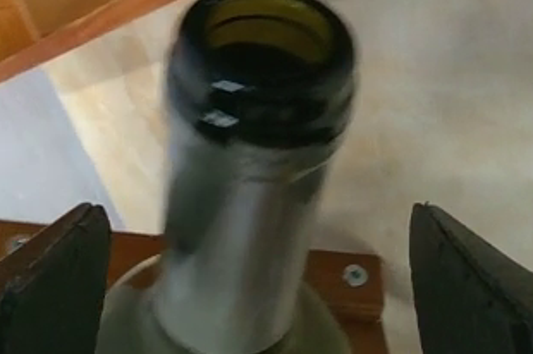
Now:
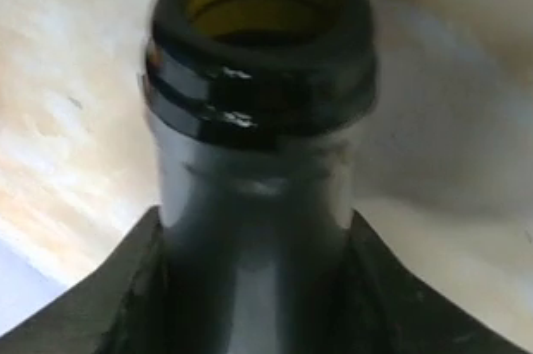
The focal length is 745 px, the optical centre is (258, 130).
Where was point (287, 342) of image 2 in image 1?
moved
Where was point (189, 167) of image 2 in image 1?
moved
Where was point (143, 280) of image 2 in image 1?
on the gripper
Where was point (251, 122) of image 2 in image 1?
moved
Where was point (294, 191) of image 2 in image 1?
moved
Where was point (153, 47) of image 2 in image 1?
moved
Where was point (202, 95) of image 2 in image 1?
moved
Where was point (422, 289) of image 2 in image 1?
on the gripper
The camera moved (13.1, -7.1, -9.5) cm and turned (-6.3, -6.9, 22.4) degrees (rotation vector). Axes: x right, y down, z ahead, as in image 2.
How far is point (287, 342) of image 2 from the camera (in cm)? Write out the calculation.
Match in image 1: it moved, so can't triangulate
Depth: about 11.7 cm
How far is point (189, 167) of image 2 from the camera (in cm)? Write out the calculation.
Match in image 1: it moved, so can't triangulate
Depth: about 9.7 cm
